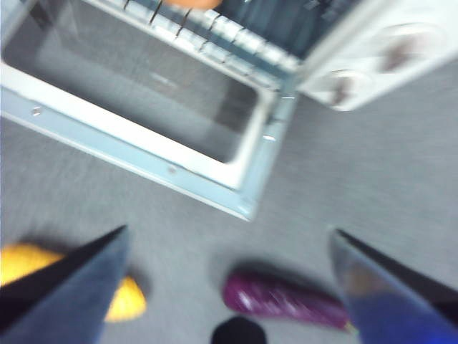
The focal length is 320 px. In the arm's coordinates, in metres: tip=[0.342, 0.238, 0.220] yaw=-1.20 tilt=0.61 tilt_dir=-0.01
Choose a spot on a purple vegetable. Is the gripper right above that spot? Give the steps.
Purple vegetable: at (252, 293)
Spot straight below the gripper: (181, 233)
Offset right in the image ≈ 0.066 m
Offset up in the image ≈ -0.055 m
Image right, in the arm's axes = (cos(yaw), sin(yaw)) = (cos(-1.20), sin(-1.20)) = (0.362, -0.932)
Image up, in the arm's axes = (-sin(yaw), cos(yaw)) = (0.932, 0.362)
Move = offset right × image right + offset up × image up = 0.066 × (0.362, -0.932) + (-0.055) × (0.932, 0.362) = (-0.027, -0.081) m
Goal = tip + move = (0.342, 0.238) + (-0.027, -0.081) = (0.315, 0.157) m
Distance to move = √((-0.027)² + (-0.081)²) = 0.085 m
Lined up (within 0.02 m)? 0.085 ≥ 0.02, so no
